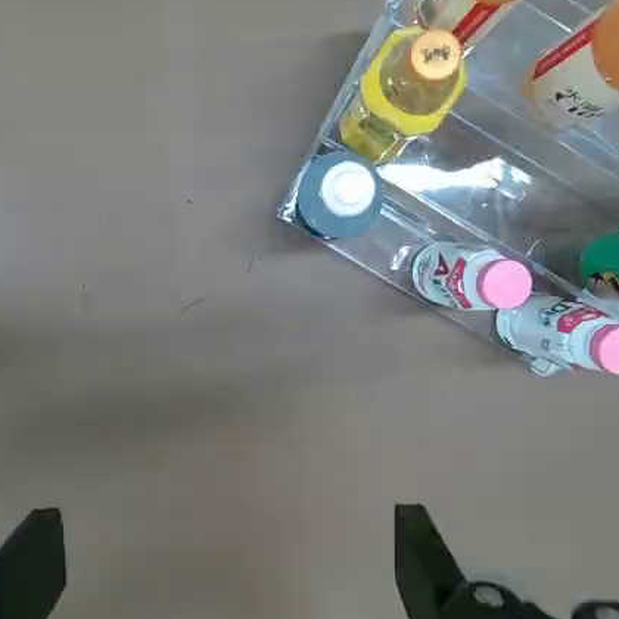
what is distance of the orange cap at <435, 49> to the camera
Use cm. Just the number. 32.2
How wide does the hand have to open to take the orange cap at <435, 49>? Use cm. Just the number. 2.8
